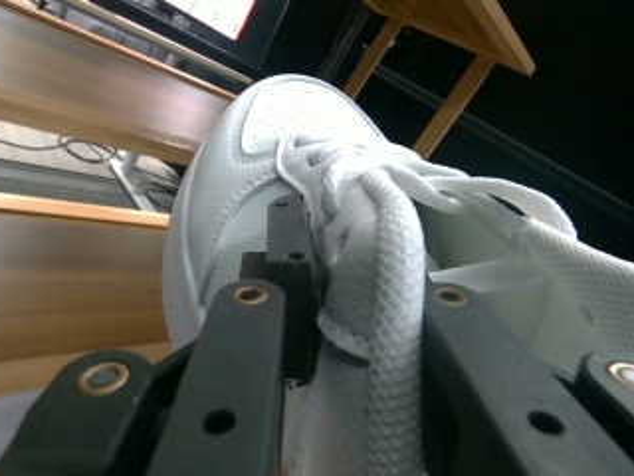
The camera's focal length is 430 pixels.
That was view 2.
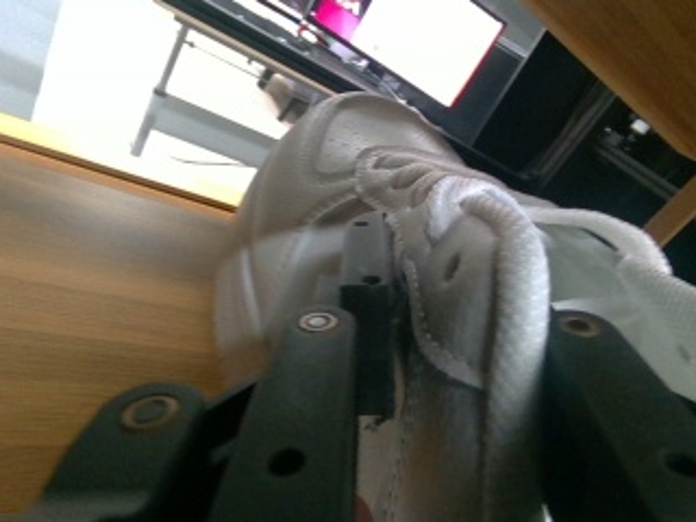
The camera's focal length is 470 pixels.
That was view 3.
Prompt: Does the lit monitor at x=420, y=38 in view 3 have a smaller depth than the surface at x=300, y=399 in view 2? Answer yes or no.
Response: no

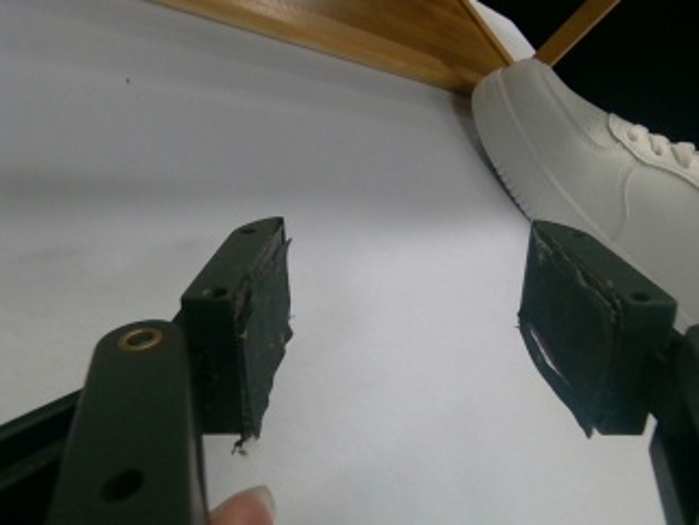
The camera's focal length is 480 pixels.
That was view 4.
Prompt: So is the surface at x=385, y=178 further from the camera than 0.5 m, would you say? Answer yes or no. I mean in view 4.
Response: no

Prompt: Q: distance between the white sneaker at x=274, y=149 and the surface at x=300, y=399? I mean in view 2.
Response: 0.095 m

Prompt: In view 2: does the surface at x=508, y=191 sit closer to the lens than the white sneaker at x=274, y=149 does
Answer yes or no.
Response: yes

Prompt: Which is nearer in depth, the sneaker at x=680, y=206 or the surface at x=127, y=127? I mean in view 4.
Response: the surface at x=127, y=127

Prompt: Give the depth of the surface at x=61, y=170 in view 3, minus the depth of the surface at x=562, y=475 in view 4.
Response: 0.038 m

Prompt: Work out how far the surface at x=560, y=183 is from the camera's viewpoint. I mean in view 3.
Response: 1.357 m

